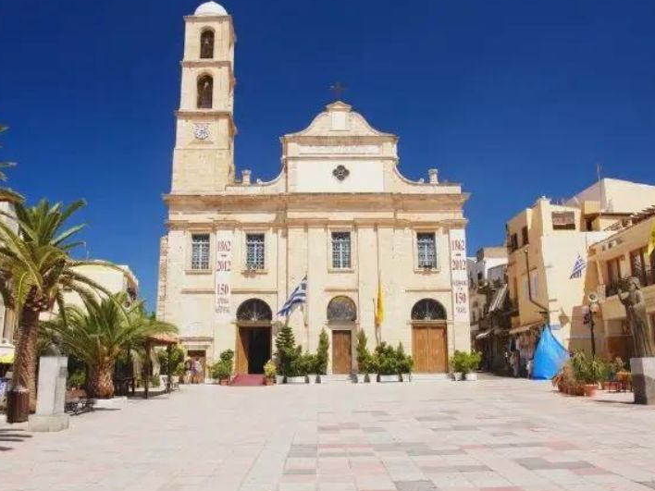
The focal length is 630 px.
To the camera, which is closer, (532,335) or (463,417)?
(463,417)

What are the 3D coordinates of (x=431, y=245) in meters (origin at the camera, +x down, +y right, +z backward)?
(-0.01, 5.56, -33.74)

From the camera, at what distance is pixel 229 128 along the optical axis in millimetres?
35256

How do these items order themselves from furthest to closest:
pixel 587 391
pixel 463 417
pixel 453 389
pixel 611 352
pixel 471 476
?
1. pixel 611 352
2. pixel 453 389
3. pixel 587 391
4. pixel 463 417
5. pixel 471 476

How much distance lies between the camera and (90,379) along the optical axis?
18332 millimetres

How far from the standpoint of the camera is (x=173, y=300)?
3225cm

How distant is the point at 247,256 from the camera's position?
3333 cm

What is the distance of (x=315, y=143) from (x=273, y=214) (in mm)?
4475

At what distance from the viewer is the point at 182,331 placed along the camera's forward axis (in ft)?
105

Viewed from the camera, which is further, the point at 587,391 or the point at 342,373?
the point at 342,373

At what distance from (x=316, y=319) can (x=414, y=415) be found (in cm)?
1823

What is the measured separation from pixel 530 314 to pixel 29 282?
27.8 meters

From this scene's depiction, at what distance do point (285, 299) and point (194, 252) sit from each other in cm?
547

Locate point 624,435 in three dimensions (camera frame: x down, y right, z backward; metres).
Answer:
(2.98, 4.65, -10.01)

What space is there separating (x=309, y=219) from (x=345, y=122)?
5931mm

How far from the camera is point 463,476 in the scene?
7.13 meters

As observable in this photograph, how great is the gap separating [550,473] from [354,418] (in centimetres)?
697

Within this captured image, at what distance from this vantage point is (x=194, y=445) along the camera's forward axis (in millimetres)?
10002

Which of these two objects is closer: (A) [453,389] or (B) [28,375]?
(B) [28,375]

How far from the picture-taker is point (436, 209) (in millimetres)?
33733

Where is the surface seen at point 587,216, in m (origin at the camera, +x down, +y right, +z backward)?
(-1.60, 14.36, -35.03)

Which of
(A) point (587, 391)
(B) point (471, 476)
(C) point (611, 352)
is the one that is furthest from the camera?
(C) point (611, 352)

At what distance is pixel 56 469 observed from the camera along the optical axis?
800 cm
